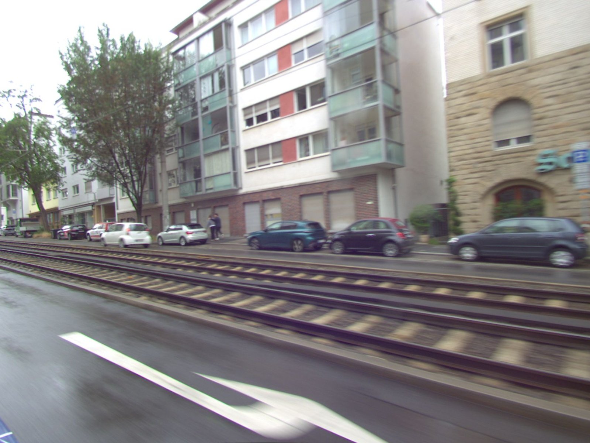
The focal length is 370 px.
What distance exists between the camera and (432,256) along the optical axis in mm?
14924

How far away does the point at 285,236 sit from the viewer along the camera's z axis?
17.2m

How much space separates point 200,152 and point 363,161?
44.4 ft

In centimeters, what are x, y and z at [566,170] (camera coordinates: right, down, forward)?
(1026, -189, 1479)

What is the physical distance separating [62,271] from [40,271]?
2.34 ft

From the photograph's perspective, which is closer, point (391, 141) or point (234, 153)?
point (391, 141)

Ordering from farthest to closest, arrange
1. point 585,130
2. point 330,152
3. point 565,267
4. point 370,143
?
point 330,152 > point 370,143 > point 585,130 > point 565,267

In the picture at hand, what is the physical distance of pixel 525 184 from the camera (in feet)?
52.6

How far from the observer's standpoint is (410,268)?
449 inches

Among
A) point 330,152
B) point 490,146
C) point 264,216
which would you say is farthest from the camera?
point 264,216

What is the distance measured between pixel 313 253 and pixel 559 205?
969 cm

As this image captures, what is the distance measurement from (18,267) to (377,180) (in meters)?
16.8

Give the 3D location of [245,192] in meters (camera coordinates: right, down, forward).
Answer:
(-3.48, -1.93, 25.39)

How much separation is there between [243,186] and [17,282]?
16.8 meters

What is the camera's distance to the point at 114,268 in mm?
11946

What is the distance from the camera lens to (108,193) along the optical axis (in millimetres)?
37303

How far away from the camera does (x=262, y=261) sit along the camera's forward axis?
42.2ft

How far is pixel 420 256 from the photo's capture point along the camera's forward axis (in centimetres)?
1465

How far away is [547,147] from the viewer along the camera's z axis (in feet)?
43.1

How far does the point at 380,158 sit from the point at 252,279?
442 inches

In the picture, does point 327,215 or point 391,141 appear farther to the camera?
point 327,215

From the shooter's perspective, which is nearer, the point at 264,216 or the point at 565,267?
the point at 565,267

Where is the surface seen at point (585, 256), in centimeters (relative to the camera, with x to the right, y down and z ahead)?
(805, 95, 1092)
